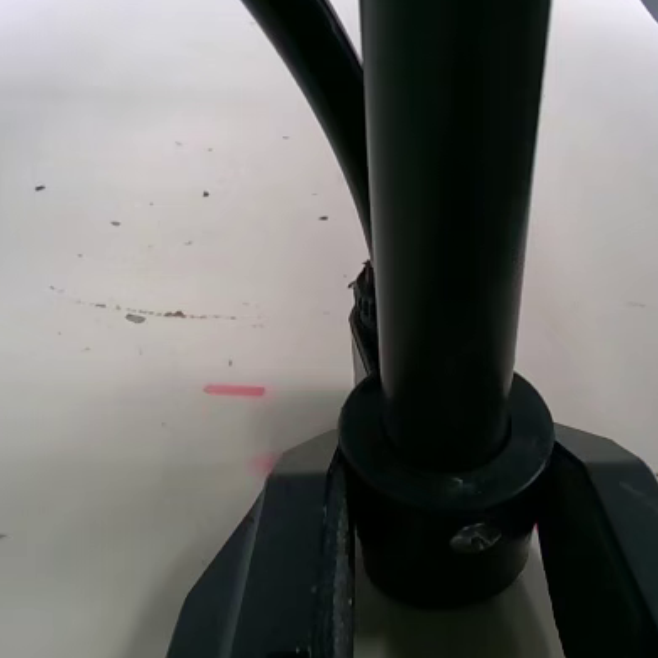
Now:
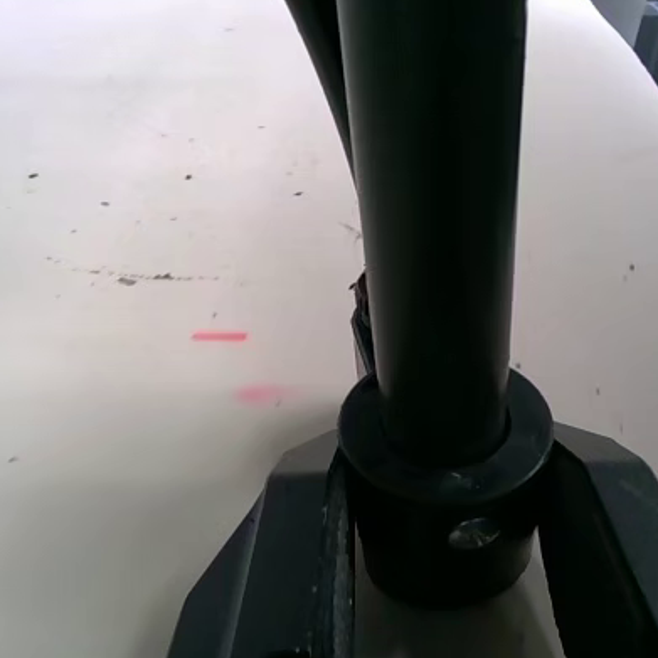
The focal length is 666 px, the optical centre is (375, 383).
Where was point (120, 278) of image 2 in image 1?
[128, 314]
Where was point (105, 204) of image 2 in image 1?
[115, 224]
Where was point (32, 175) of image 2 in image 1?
[38, 188]
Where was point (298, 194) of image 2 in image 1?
[323, 218]
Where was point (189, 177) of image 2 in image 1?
[207, 194]
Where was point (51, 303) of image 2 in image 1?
[52, 342]
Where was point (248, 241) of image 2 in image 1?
[268, 273]
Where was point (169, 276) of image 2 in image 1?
[181, 314]
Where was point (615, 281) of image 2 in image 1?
out of view
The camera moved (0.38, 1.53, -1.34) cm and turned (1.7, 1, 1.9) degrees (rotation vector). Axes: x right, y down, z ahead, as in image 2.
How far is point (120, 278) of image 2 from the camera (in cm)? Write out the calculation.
Match in image 1: (128, 314)
Lens distortion: small
With the camera's turn undone = (128, 314) rotated by (-1.7, -1, -1.9) degrees = (113, 342)
Parallax in y = 342 - 278 = 64 px
Pixels from centre = 342 - 383 = -41 px
Depth = (focal length * move down - pixels from centre * move ahead) / parallax = (666 * 1.53 - (-41) * (-1.34)) / 64 = (1018.98 - 54.94) / 64 = 964.04 / 64 = 15.1 cm
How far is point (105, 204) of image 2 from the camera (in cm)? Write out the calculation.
Match in image 1: (115, 224)
Lens distortion: small
With the camera's turn undone = (115, 224) rotated by (-1.7, -1, -1.9) degrees = (98, 253)
Parallax in y = 253 - 204 = 49 px
Pixels from centre = 253 - 383 = -130 px
Depth = (focal length * move down - pixels from centre * move ahead) / parallax = (666 * 1.53 - (-130) * (-1.34)) / 49 = (1018.98 - 174.2) / 49 = 844.78 / 49 = 17.2 cm
